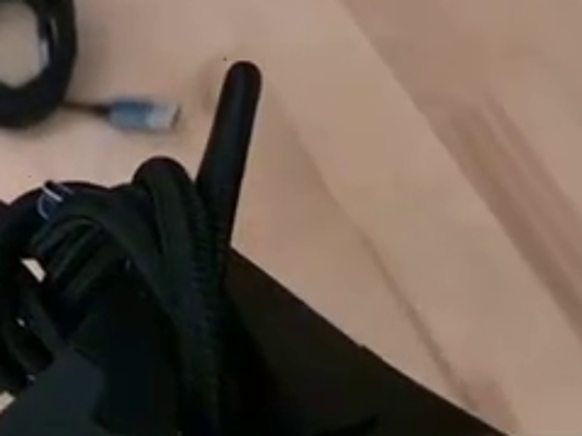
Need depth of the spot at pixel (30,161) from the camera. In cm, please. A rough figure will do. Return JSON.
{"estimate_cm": 35}
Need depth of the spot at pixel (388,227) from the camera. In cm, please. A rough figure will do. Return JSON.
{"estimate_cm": 32}
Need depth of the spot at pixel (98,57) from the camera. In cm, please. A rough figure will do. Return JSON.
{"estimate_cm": 36}
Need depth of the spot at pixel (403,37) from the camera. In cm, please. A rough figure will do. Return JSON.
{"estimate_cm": 34}
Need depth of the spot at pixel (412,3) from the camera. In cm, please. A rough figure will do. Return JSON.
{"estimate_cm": 34}
